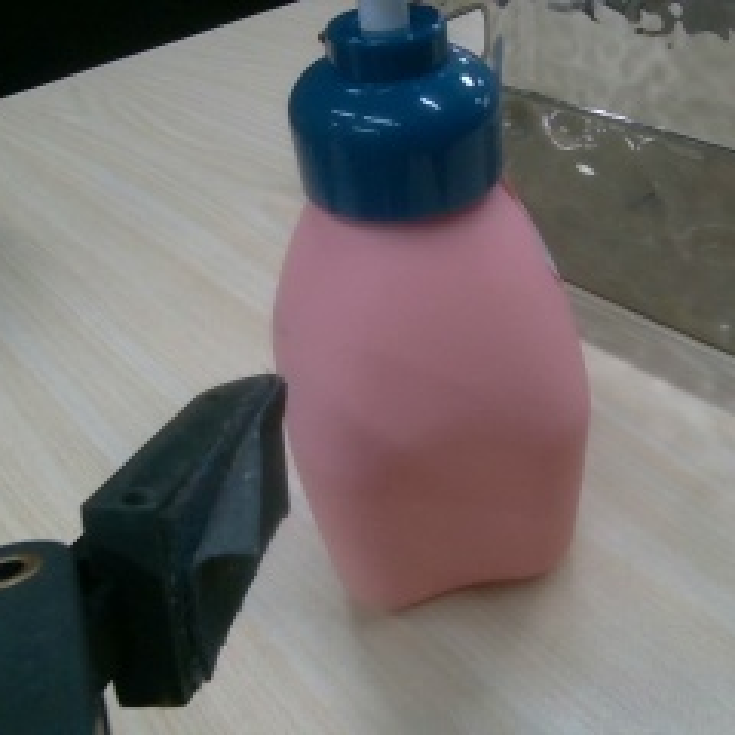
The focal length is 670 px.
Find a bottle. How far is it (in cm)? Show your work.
Location: (430, 362)
Edge pixels: (274, 331), (548, 264)
Size in pixels = √((548 − 274)² + (331 − 264)²) = 282 px
True size ≈ 5.7 cm
Depth = focal length × true size ÷ size in pixels = 670 × 5.7 ÷ 282 = 13.5 cm
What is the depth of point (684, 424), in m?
0.23
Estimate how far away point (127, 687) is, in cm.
6.8
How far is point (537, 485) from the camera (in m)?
0.15
